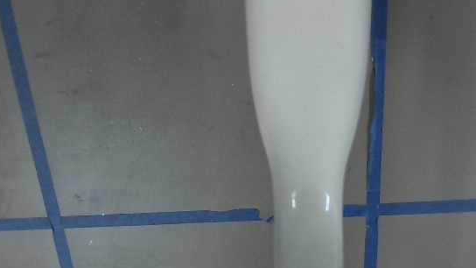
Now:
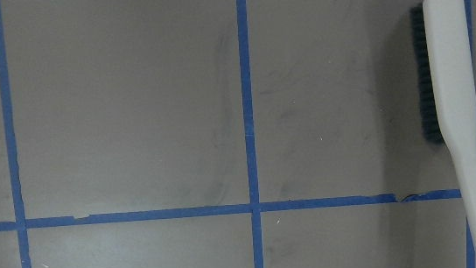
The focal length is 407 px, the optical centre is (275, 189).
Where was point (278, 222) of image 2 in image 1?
[91, 242]
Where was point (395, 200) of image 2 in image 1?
[258, 217]
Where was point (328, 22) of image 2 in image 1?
out of view
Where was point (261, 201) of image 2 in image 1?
[62, 214]
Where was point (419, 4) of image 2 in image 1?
out of view
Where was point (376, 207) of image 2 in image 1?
[230, 226]
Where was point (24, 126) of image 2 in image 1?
out of view
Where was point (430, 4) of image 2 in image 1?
out of view
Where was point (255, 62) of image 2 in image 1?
[21, 3]
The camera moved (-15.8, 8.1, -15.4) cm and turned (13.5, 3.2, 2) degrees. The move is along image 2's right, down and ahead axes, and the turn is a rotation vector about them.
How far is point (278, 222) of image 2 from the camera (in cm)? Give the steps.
Match in image 1: (91, 242)
Lens distortion: small
Corrected for the turn = (91, 242) rotated by (-13.5, -3.2, -2) degrees = (54, 355)
Parallax in x = 54 − 278 = -224 px
Pixels from centre = 54 − 275 = -221 px
Depth = (focal length × move right − pixels from centre × move ahead) / parallax = (407 × (-15.8) − (-221) × (-15.4)) / (-224) = (-6430.6 − 3403.4) / (-224) = -9834 / (-224) = 43.9 cm
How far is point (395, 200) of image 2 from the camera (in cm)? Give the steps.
Match in image 1: (258, 217)
Lens distortion: small
Corrected for the turn = (258, 217) rotated by (-13.5, -3.2, -2) degrees = (237, 318)
Parallax in x = 237 − 395 = -158 px
Pixels from centre = 237 − 275 = -38 px
Depth = (focal length × move right − pixels from centre × move ahead) / parallax = (407 × (-15.8) − (-38) × (-15.4)) / (-158) = (-6430.6 − 585.2) / (-158) = -7015.8 / (-158) = 44.4 cm
